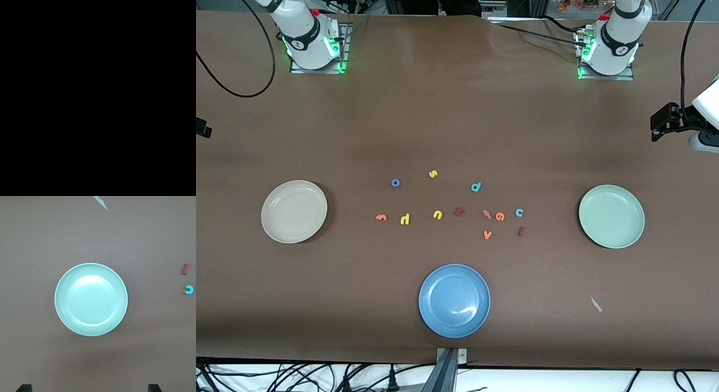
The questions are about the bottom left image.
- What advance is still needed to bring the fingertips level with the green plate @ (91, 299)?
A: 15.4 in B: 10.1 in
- A
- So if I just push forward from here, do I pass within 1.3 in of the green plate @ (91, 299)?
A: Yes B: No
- B
